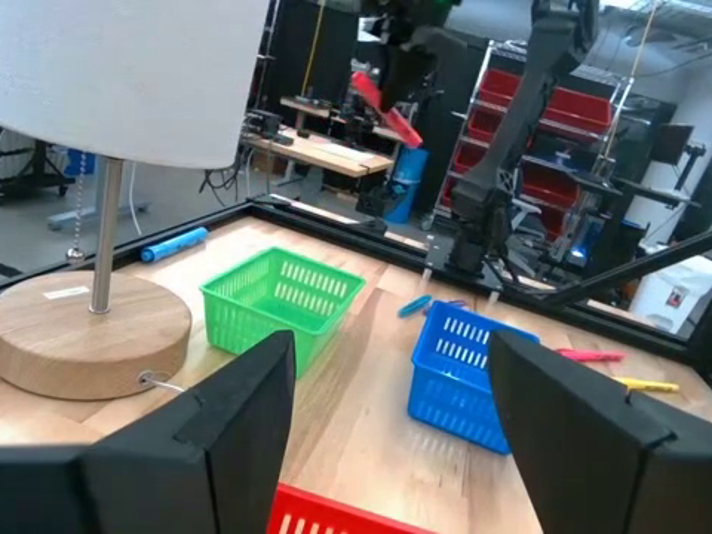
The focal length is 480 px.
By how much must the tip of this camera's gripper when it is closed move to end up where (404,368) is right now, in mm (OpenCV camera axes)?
(39, 82, 375)

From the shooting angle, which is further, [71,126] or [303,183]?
[303,183]

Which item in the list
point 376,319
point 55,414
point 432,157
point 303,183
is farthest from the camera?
point 432,157

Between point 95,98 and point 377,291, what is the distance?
446 millimetres

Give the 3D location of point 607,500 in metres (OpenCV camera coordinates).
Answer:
(0.035, 0.032, 0.066)

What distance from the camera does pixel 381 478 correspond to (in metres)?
0.335

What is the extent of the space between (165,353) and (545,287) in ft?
2.138

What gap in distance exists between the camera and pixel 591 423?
2.73 inches

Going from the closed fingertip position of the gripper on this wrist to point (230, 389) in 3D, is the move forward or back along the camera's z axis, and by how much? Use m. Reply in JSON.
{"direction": "back", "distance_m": 0.035}

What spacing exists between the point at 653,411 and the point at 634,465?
0.42 inches

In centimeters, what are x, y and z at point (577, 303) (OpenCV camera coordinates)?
(36.3, 6.0, 78.7)

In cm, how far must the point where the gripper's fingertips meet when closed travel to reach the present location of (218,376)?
4.4

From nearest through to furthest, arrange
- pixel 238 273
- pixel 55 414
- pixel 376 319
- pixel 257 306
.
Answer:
pixel 55 414 → pixel 238 273 → pixel 257 306 → pixel 376 319

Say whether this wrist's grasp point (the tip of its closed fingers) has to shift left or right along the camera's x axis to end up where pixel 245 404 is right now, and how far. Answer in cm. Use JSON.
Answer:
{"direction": "left", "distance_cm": 2.6}

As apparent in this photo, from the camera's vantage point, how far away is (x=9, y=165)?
281.0 centimetres

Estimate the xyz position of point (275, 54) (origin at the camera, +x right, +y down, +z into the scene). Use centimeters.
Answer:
(-90.5, -237.4, 535.8)

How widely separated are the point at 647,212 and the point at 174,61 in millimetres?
4054

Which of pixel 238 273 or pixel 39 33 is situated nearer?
pixel 39 33

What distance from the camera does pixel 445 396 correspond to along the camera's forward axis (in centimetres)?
40.1

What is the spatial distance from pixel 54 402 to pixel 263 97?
5662 mm

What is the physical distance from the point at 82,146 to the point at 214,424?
26.2 centimetres

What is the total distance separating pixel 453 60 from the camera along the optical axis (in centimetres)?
51.2

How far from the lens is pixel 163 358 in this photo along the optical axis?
1.166 ft

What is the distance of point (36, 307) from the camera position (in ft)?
1.158

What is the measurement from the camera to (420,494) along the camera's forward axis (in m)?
0.330

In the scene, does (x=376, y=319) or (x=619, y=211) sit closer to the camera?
(x=376, y=319)

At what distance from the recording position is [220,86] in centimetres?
29.5
